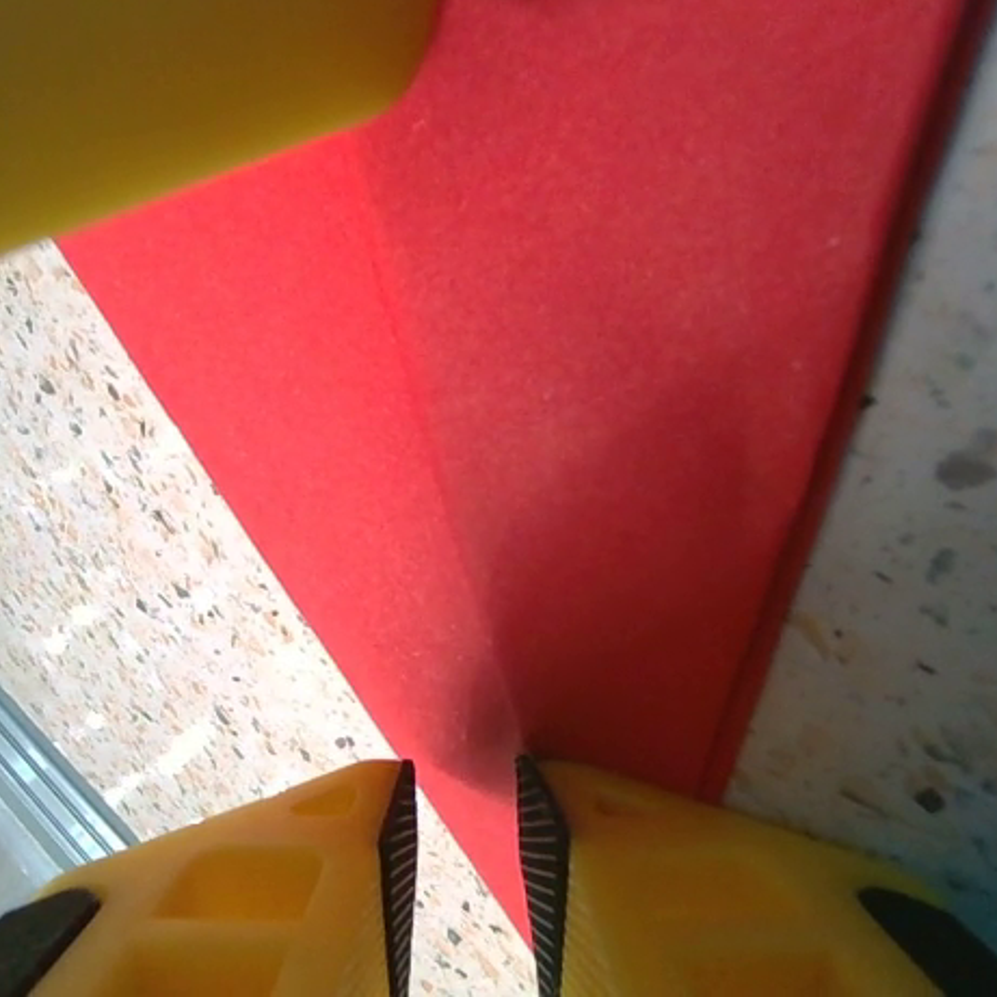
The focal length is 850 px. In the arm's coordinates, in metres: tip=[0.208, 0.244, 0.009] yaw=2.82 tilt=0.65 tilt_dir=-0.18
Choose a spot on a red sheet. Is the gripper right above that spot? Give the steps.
Red sheet: pixel (509, 353)
Going straight down, the gripper lands at: (500, 772)
Gap right in the picture ~ 0.001 m
Gap up in the picture ~ 0.052 m
Picture right, in the arm's axes = (cos(yaw), sin(yaw)) = (cos(2.82), sin(2.82)) = (-0.949, 0.316)
Picture up, in the arm's axes = (-sin(yaw), cos(yaw)) = (-0.316, -0.949)
Move = gap right * picture right + gap up * picture up = 0.001 * (-0.949, 0.316) + 0.052 * (-0.316, -0.949) = (-0.017, -0.049) m
Goal = tip + move = (0.208, 0.244) + (-0.017, -0.049) = (0.191, 0.195) m
Distance to move = sqrt((-0.017)**2 + (-0.049)**2) = 0.052 m
Lined up (within 0.02 m)? 0.052 >= 0.02, so no
